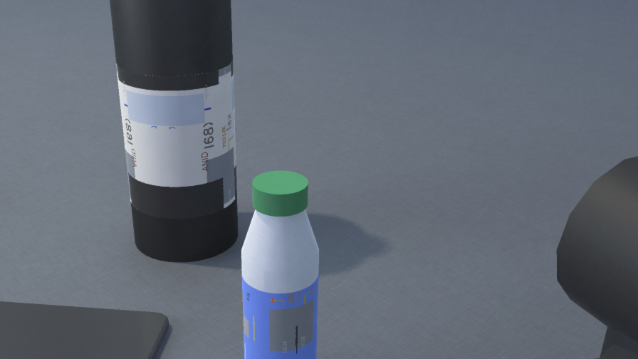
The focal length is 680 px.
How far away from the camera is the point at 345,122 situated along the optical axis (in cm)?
85.5

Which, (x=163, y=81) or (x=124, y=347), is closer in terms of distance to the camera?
(x=124, y=347)

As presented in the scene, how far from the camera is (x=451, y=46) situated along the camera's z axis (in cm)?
122.7

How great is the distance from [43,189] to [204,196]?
0.730 ft

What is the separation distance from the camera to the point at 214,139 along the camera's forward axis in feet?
1.707

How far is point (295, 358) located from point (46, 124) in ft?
1.852

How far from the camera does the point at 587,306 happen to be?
337 millimetres

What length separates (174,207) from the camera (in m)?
0.529

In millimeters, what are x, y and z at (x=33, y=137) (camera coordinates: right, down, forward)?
(-329, -48, 785)

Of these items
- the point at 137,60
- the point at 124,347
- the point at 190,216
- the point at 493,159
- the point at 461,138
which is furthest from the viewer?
the point at 461,138

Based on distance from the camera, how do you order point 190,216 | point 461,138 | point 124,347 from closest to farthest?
point 124,347 → point 190,216 → point 461,138

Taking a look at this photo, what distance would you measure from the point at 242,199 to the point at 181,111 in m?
0.174

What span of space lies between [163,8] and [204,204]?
6.09 inches

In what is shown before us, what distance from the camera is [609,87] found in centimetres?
102.1

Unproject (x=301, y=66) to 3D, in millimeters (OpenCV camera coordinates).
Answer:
(-28, -180, 1085)

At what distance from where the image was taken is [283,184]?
1.190 ft

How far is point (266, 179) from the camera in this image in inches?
14.45

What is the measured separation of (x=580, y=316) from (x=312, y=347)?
0.712 feet

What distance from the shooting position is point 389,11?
4.955ft

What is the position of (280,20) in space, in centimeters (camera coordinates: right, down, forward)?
(-7.8, -32.6, 139.6)

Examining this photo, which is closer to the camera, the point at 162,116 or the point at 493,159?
the point at 162,116
